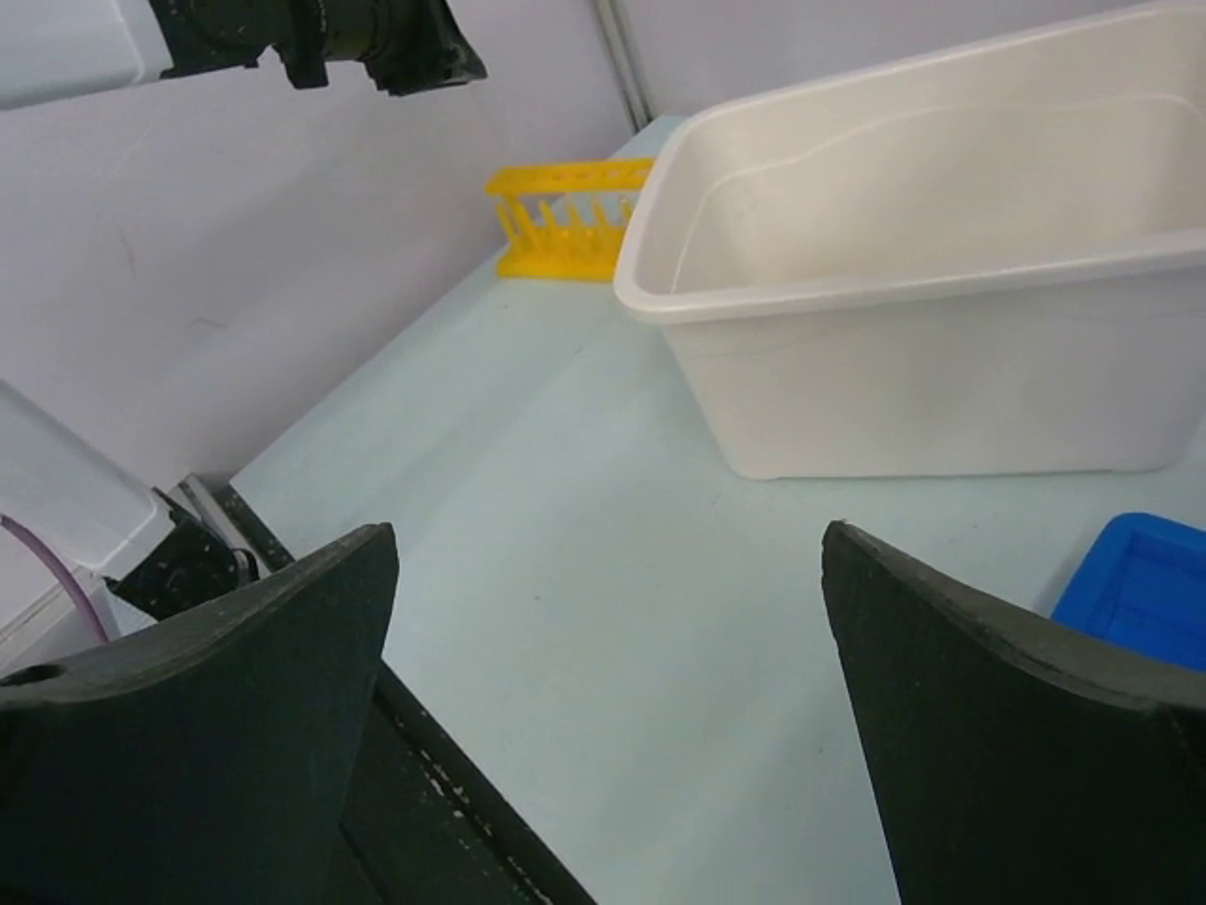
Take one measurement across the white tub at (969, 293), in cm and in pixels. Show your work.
Real size ~ 26.7 cm
Edge pixels: (907, 62), (918, 473)
Size in the image = sqrt((918 - 907)**2 + (473 - 62)**2) = 411 px
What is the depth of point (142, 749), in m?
0.070
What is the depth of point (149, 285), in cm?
69.8
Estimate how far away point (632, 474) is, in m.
0.565
